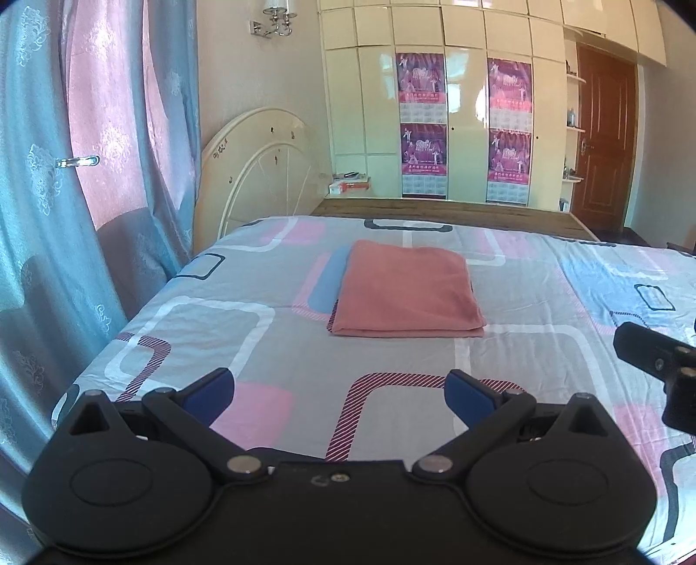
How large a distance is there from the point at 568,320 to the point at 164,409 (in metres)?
0.623

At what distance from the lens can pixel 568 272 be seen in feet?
2.014

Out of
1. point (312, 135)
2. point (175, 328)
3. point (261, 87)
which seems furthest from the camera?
point (312, 135)

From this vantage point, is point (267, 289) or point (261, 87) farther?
point (261, 87)

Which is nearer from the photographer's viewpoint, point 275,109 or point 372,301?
point 372,301

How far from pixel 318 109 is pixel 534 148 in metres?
1.829

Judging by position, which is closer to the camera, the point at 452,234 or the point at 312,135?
the point at 452,234

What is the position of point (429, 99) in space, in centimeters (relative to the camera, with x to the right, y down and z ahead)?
(72.6, -156.1, 219.3)

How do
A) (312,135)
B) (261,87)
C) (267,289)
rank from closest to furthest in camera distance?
(267,289)
(261,87)
(312,135)

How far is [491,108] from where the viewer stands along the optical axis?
6.870 ft

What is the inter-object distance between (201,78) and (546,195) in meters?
2.766

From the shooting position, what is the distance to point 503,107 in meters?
2.064

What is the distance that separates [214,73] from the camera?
40.46 inches

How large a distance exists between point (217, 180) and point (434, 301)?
0.940 m

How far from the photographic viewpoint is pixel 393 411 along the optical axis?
0.383 m

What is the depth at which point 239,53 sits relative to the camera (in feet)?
3.786

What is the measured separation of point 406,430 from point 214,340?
0.343 metres

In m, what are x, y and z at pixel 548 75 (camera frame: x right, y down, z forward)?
(1.729, -1.801, 1.775)

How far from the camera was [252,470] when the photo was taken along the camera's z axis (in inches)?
2.25

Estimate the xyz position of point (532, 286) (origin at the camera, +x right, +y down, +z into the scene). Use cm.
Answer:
(40.2, -1.5, 58.6)

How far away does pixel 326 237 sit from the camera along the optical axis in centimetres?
83.7

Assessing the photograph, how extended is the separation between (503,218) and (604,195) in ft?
6.650

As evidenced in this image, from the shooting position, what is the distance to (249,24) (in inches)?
45.38
